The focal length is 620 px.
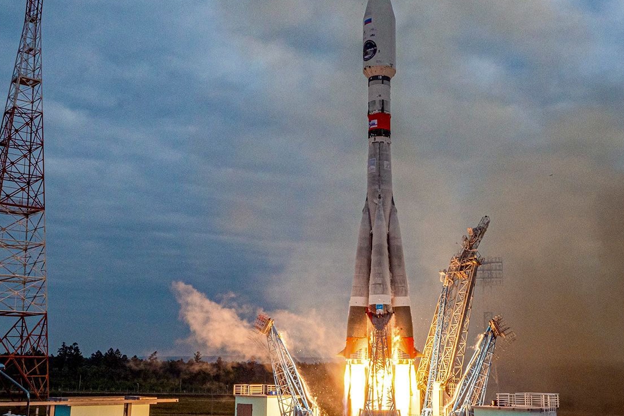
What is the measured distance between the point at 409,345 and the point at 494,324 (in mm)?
7507

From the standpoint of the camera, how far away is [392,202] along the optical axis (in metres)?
55.4

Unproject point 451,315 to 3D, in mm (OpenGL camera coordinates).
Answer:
(12491, -9613, -54722)

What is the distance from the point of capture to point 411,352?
52.3 metres

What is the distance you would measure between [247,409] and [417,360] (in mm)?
17652

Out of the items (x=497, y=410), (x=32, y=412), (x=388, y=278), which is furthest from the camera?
(x=32, y=412)

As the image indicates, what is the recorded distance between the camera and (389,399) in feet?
156

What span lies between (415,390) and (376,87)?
26726mm

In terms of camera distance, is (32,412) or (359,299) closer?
(359,299)

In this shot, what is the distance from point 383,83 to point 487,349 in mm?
24728

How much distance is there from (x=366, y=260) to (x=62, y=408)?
89.5 ft

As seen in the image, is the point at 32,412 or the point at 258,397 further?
the point at 32,412

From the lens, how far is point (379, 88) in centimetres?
5541

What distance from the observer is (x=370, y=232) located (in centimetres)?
5469

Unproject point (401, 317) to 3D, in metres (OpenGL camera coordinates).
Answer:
(7.72, -9.46, -53.07)

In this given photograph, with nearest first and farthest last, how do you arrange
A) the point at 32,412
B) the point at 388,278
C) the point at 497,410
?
1. the point at 497,410
2. the point at 388,278
3. the point at 32,412

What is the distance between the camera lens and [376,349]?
4839cm

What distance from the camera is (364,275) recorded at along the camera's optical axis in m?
54.1

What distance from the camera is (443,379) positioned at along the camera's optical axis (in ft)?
175

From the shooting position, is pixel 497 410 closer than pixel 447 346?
Yes

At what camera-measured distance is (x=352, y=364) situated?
52.4 m

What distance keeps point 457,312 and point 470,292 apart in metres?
2.12

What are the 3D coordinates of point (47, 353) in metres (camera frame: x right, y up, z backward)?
(-25.91, -14.37, -63.26)
